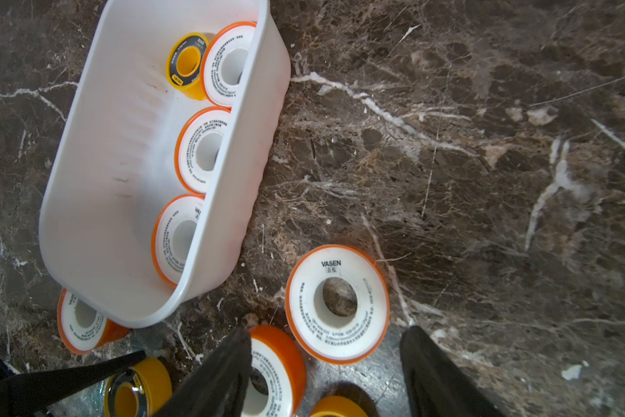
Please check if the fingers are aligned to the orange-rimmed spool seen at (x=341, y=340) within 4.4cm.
No.
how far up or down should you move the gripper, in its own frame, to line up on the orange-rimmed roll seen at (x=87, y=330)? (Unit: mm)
Go 110mm down.
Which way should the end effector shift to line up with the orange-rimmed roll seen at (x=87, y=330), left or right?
My answer: left.
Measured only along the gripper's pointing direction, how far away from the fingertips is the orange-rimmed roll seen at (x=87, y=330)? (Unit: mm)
Around 86mm to go.
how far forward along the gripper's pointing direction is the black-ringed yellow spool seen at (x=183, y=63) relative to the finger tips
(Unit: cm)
Something like 20cm.
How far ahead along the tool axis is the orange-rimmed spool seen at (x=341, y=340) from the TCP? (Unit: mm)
The orange-rimmed spool seen at (x=341, y=340): 39mm.
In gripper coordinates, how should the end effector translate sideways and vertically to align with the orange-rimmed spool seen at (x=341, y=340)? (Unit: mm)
Shift 10mm to the right and 55mm down.
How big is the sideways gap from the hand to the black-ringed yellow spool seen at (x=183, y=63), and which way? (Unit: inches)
Maybe 5in to the left.
